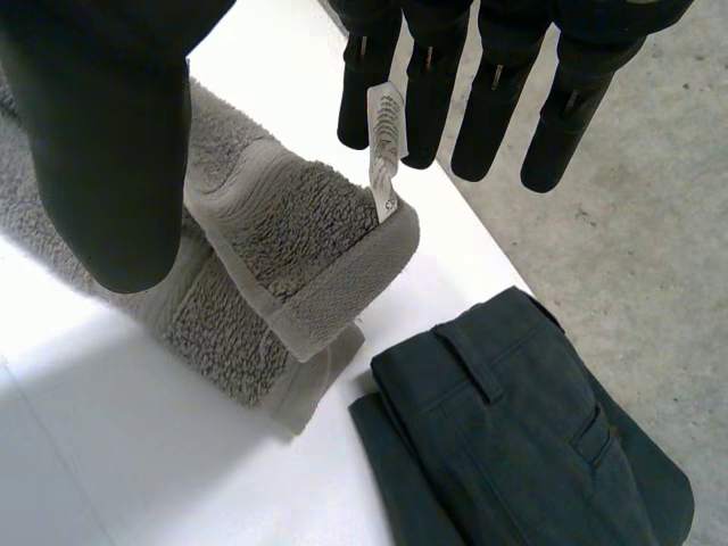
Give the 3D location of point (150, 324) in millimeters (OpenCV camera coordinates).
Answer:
(-93, 25, 198)

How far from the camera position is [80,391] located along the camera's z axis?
0.553ft

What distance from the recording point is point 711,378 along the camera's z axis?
52.5cm

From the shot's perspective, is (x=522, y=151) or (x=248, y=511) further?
(x=522, y=151)

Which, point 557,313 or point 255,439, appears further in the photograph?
point 557,313

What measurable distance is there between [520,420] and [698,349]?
42.3cm

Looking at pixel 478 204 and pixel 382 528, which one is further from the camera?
pixel 478 204

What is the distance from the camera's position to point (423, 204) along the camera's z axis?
1.624ft

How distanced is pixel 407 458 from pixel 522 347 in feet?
0.37

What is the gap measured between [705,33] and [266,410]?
55.2 centimetres

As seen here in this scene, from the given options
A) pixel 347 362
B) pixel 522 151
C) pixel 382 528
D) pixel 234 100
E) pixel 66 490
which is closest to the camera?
pixel 66 490

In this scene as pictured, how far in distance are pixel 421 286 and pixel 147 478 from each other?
26.7cm

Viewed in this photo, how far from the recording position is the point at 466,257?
50.0 centimetres

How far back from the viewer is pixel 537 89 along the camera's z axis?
0.54 metres

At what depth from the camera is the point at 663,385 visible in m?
0.55

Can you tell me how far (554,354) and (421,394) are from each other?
4.91 inches

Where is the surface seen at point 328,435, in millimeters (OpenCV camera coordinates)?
(-17, 87, 236)

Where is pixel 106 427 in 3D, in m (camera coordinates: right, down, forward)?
(-0.096, 0.060, 0.168)

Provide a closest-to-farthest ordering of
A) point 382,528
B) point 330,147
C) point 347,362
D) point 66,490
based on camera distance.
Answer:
1. point 66,490
2. point 382,528
3. point 347,362
4. point 330,147

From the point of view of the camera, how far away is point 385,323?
0.32 m

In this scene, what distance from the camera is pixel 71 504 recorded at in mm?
149

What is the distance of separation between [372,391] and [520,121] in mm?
427

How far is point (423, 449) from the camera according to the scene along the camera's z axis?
22.4cm
